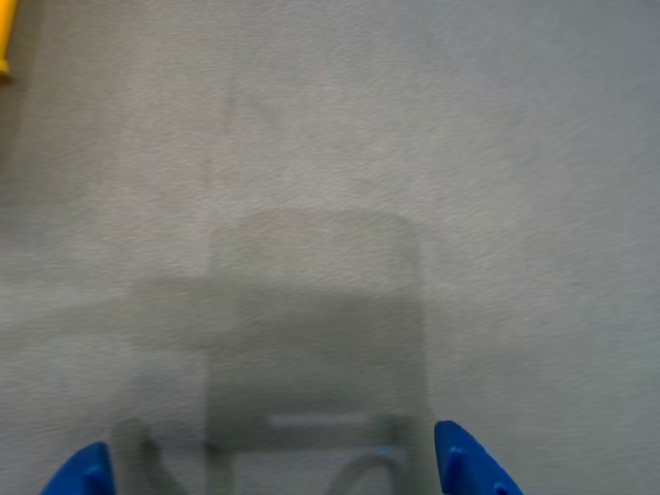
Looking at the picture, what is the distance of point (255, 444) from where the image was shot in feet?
0.322

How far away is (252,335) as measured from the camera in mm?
102

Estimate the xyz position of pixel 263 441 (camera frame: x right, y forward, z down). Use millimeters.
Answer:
(-18, 98, 52)

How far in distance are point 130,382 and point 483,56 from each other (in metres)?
0.147

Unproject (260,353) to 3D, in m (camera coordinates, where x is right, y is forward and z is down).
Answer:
(-0.019, 0.101, 0.028)

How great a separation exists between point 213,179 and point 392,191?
5.4 centimetres

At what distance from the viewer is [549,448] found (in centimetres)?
10.5

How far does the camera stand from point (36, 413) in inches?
3.71

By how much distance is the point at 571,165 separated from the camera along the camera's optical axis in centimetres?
11.7

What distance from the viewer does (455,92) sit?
11.7cm

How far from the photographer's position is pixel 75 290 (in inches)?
3.90

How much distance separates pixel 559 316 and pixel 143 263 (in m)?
0.125

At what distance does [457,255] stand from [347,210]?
0.036 meters

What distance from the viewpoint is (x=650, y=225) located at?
0.118 metres

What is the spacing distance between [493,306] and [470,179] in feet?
0.131

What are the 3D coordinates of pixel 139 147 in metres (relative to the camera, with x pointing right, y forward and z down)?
(-0.055, 0.105, -0.031)

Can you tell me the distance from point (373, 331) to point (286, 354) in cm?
2.6

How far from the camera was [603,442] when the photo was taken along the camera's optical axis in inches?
4.22
